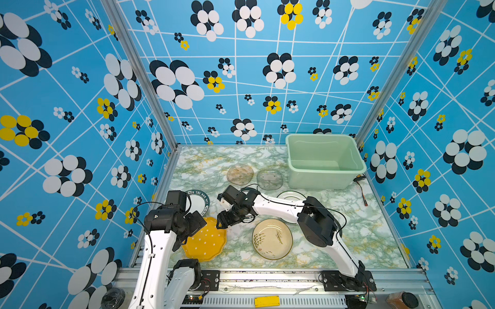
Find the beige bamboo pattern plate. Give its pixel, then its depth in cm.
(272, 239), 85.5 cm
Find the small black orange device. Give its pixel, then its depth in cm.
(359, 177), 105.4 cm
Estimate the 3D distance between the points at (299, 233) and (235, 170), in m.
0.48
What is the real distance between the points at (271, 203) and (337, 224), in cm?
45.4
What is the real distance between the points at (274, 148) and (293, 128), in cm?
17.1
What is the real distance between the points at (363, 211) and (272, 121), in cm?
68.1
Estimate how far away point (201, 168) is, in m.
1.12
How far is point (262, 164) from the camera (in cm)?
113.9
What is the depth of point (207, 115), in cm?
110.3
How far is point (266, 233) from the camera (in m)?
0.87
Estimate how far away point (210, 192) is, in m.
1.01
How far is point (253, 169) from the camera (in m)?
1.10
